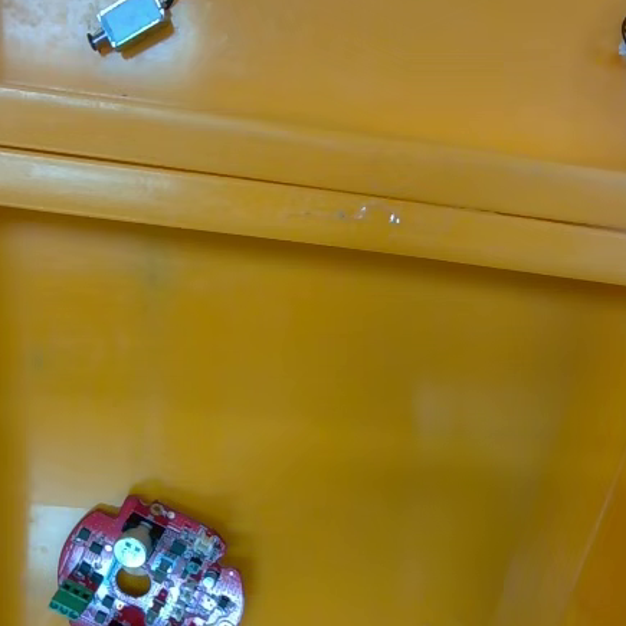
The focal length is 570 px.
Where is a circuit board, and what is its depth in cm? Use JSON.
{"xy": [163, 577], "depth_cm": 26.3}
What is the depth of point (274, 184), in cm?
15.5
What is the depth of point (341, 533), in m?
0.274
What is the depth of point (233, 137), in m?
0.151
